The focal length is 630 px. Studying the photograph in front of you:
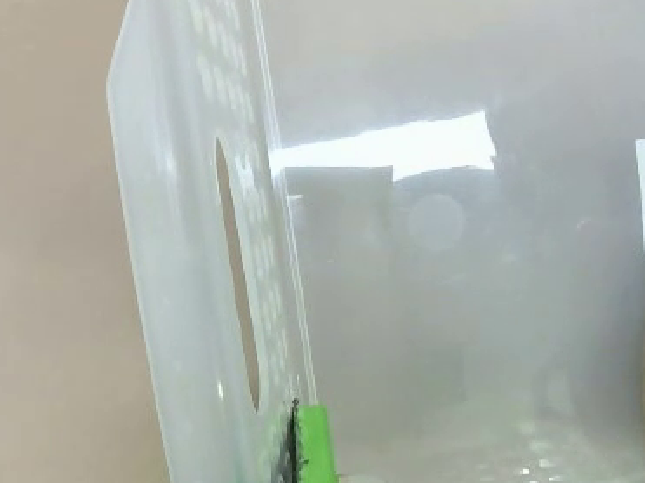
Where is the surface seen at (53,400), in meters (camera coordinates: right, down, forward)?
(-0.103, 0.062, 0.223)

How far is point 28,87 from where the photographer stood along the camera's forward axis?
0.701 ft

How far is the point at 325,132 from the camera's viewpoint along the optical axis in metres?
0.188

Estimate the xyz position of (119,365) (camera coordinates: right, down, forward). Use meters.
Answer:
(-0.073, 0.046, 0.218)

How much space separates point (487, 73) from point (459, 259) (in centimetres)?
5.7

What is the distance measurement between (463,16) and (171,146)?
0.408ft

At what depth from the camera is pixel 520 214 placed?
0.187 meters

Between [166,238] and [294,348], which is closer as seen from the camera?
[166,238]

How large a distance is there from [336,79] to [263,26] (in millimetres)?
28

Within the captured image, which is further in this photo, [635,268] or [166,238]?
[635,268]

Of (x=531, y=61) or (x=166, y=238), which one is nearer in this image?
(x=166, y=238)

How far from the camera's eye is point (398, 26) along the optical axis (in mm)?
184

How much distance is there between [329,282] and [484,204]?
0.174 ft

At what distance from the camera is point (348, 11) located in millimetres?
184

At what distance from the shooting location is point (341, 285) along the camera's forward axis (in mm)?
194

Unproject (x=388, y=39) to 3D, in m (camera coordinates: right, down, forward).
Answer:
(0.021, -0.061, 0.185)

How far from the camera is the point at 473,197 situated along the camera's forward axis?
188 millimetres

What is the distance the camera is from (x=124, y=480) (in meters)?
0.222

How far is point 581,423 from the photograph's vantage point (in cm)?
19.3

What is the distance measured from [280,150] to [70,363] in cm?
11.5
